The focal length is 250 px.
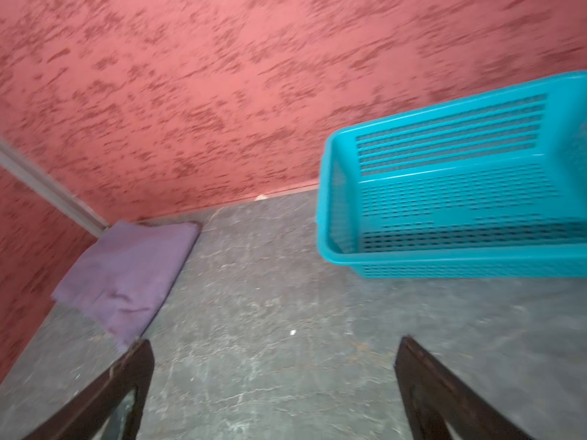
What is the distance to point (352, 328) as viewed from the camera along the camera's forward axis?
0.352 metres

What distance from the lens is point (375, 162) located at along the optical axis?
0.479 metres

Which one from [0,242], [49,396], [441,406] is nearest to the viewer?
[441,406]

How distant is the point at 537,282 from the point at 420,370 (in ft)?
1.121

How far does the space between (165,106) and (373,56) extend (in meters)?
0.377

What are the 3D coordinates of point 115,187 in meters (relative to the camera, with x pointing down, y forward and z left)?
(-0.083, 0.640, 0.497)

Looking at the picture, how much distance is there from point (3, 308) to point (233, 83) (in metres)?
0.751

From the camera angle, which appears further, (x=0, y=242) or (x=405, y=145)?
(x=0, y=242)

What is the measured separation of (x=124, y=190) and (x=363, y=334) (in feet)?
2.223

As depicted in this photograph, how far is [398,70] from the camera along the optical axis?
1.297ft

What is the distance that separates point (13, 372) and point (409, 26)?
983 mm

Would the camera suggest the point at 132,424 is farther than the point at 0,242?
No

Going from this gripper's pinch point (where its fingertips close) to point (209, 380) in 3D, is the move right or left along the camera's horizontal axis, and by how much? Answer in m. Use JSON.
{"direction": "left", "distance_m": 0.120}

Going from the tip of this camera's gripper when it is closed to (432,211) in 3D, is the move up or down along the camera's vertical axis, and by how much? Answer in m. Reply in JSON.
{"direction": "up", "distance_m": 0.062}

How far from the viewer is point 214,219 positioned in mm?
598

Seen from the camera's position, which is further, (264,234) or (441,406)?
(264,234)

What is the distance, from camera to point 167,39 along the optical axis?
1.217ft

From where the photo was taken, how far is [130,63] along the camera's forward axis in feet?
1.308

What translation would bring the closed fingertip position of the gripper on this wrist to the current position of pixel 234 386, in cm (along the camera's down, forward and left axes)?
(17.3, 25.5, 7.7)

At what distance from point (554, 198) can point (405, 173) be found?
19.4cm

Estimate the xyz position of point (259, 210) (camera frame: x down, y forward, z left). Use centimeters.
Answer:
(-2.1, 56.5, 8.1)

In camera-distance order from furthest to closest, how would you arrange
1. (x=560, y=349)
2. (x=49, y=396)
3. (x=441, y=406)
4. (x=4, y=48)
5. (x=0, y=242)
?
(x=0, y=242) → (x=49, y=396) → (x=4, y=48) → (x=560, y=349) → (x=441, y=406)

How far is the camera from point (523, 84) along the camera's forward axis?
0.377 metres

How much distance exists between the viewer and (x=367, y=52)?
37.8cm

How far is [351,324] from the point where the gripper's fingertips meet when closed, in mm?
288

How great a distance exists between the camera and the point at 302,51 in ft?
1.247

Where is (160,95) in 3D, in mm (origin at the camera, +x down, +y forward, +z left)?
(-218, 438, 251)
